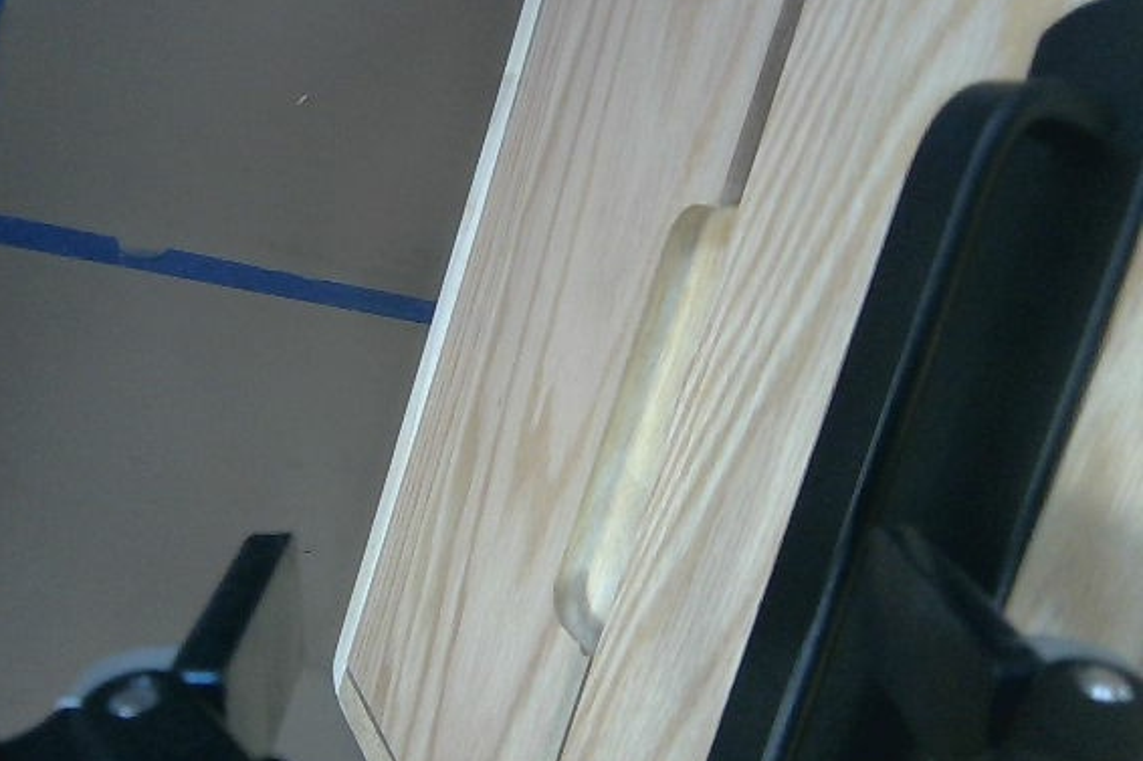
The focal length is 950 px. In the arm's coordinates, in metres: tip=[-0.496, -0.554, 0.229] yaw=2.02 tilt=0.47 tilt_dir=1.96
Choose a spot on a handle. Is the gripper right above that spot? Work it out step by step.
Handle: pixel (982, 356)
Where the gripper would land: (279, 308)
Offset right in the image ≈ 0.059 m
Offset up in the image ≈ 0.034 m (measured in the arm's xy plane; from this camera angle, the point appears below the landing spot)
Image right, in the arm's axes = (cos(yaw), sin(yaw)) = (cos(2.02), sin(2.02)) = (-0.434, 0.901)
Image up, in the arm's axes = (-sin(yaw), cos(yaw)) = (-0.901, -0.434)
Move = offset right · image right + offset up · image up = 0.059 · (-0.434, 0.901) + 0.034 · (-0.901, -0.434) = (-0.056, 0.038) m
New position = tip + move = (-0.496, -0.554) + (-0.056, 0.038) = (-0.552, -0.516) m
Length of the move = √((-0.056)² + 0.038²) = 0.068 m
Lined up (within 0.02 m)? 0.068 ≥ 0.02, so no
